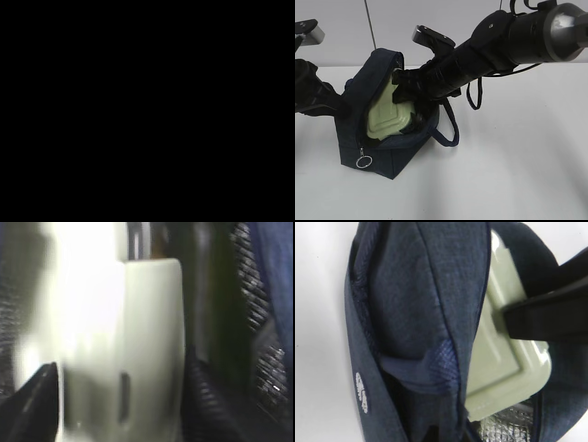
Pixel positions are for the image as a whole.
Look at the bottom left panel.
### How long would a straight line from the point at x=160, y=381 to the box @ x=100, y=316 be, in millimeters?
26 mm

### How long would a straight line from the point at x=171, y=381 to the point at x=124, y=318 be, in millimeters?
25 mm

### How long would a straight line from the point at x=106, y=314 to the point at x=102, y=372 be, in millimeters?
17 mm

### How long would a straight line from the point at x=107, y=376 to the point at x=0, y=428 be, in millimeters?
34 mm

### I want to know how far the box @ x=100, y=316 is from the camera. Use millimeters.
101 mm

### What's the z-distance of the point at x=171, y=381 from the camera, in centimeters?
10.7 cm

